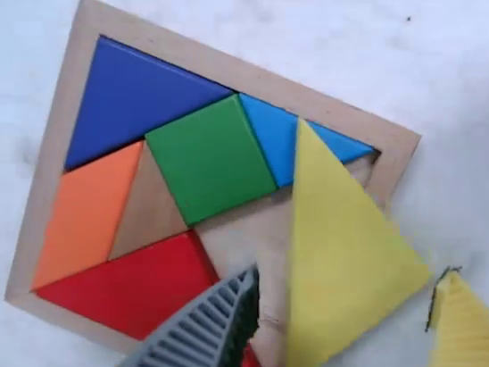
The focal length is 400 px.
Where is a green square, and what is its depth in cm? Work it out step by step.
Position in the image: (209, 157)
Endpoints: (190, 114), (230, 207)
Apparent span = √((230 - 190)² + (207 - 114)²) = 101 px
Actual span ≈ 3.2 cm
Depth = focal length · actual span / apparent span = 400 · 3.2 / 101 = 12.7 cm
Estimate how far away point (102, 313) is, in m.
0.154
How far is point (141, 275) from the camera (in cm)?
14.7
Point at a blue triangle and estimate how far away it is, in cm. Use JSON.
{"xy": [274, 126], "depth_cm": 12.6}
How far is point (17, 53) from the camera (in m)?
0.140
